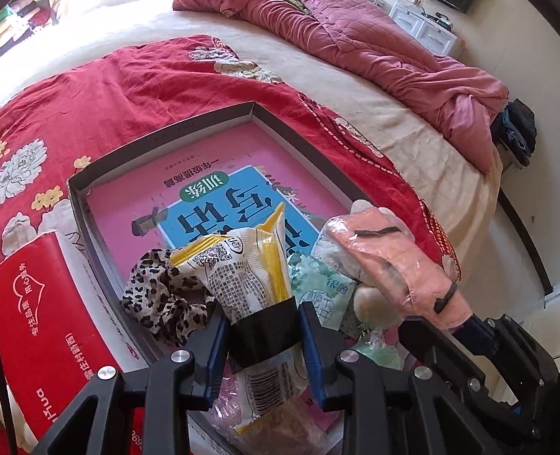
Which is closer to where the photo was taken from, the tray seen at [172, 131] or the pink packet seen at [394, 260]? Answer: the pink packet
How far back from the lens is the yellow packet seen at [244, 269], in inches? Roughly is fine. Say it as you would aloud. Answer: four inches
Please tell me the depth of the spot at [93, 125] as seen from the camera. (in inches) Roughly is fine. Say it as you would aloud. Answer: nine inches
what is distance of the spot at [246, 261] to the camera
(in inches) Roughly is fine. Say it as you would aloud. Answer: four inches
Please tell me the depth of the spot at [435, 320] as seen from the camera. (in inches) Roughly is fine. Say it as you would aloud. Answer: four inches
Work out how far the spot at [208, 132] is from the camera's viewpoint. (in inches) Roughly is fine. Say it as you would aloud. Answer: ten inches
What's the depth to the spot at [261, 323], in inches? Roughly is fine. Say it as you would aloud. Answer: four inches
